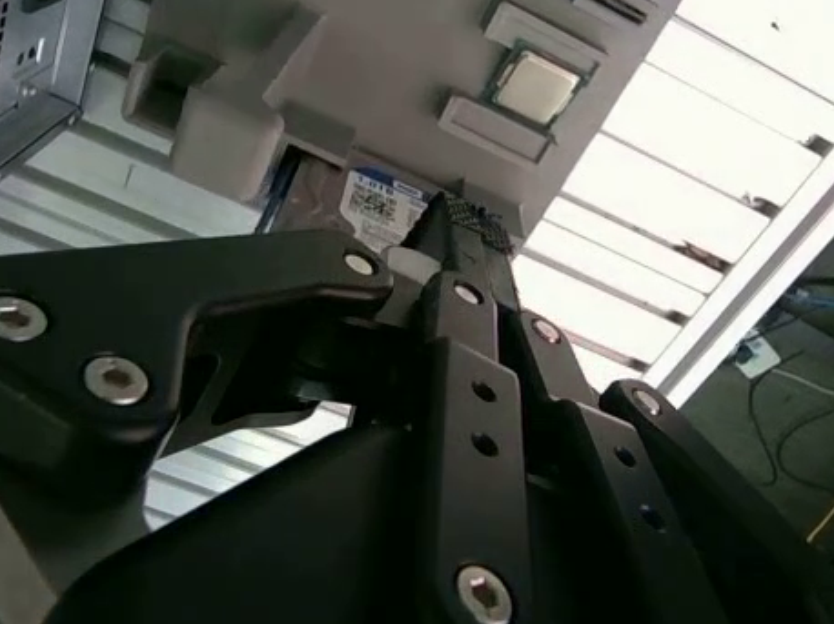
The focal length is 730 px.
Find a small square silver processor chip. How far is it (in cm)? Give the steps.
Pixel: (534, 86)
Edge pixels: (504, 73), (566, 103)
Apparent size = √((566 − 504)² + (103 − 73)²) = 69 px
Actual size ≈ 3.3 cm
Depth = focal length × actual size / apparent size = 730 × 3.3 / 69 = 34.9 cm
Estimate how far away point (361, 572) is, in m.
0.069
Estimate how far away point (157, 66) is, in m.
0.327
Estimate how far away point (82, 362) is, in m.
0.071
